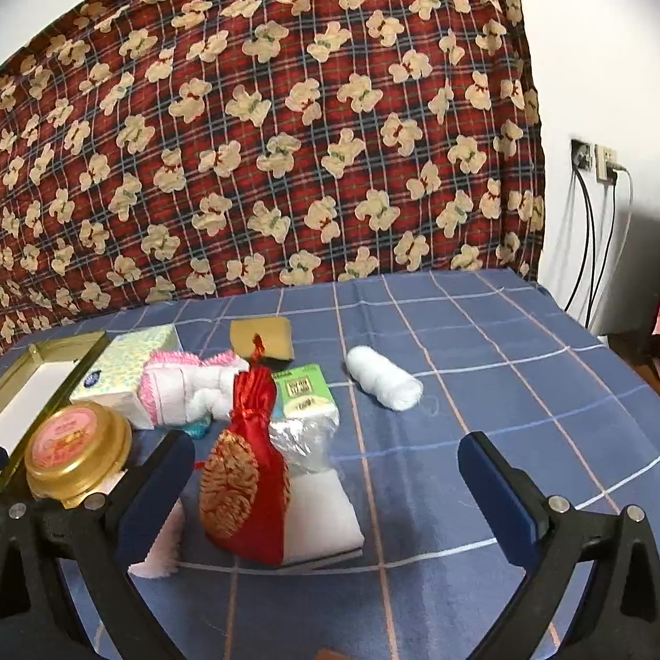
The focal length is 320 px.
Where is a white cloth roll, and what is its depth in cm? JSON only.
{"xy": [398, 390], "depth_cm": 26.5}
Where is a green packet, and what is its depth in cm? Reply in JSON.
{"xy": [305, 395], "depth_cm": 26.4}
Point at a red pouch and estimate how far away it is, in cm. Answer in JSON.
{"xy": [244, 482], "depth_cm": 14.9}
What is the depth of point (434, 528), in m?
0.172
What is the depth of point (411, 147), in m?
0.444
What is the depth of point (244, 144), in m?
0.430
